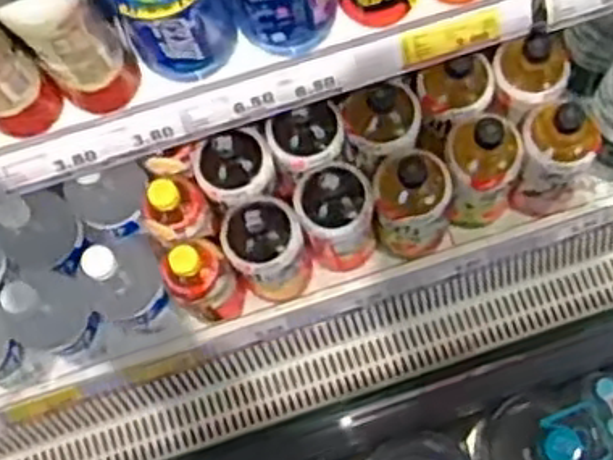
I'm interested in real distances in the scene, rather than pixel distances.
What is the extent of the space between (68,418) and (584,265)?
2.555ft

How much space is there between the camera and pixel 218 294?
1.03m

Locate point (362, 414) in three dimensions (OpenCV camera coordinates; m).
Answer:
(0.093, 0.308, 1.535)

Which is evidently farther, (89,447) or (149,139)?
(89,447)

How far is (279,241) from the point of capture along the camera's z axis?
100.7 centimetres

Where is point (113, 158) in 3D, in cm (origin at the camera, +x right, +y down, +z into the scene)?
(-16.6, -6.1, 83.0)

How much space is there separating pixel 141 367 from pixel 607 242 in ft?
2.09

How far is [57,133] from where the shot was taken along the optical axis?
2.670ft

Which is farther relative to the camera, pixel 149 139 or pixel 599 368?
pixel 599 368

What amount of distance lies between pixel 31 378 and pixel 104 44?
0.58m

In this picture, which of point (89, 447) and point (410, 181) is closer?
point (410, 181)

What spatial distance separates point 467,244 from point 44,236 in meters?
0.50

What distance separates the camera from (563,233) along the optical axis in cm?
115.8

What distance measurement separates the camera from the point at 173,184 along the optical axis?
3.285 ft

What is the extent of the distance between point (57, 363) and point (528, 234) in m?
0.61

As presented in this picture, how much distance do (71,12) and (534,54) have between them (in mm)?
526

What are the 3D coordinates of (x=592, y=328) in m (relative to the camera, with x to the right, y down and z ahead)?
(0.431, 0.148, 1.356)

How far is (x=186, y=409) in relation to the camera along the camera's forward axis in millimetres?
1513

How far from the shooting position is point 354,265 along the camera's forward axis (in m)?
1.14

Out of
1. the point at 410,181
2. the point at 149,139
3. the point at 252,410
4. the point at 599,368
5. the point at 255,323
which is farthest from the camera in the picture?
the point at 252,410

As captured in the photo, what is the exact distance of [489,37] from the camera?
2.711ft

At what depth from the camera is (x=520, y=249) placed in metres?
1.18

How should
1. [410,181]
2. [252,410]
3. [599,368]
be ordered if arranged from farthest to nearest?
[252,410], [599,368], [410,181]
